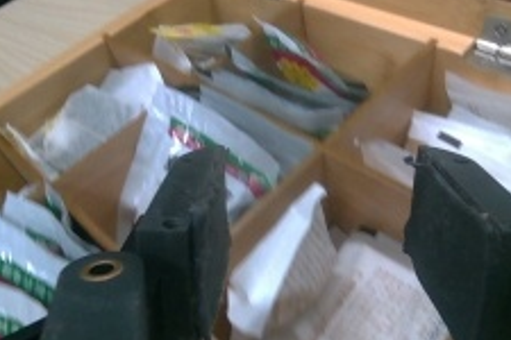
Along its longest axis, how long is the thin white packet seen at (282, 273)?
0.040 m.
Need depth of the thin white packet seen at (282, 273) from the camera.
0.138 m.
Determine whether the thin white packet seen at (282, 273) is narrower than 0.012 m.
No.
Estimate depth: the box.
0.212 m.
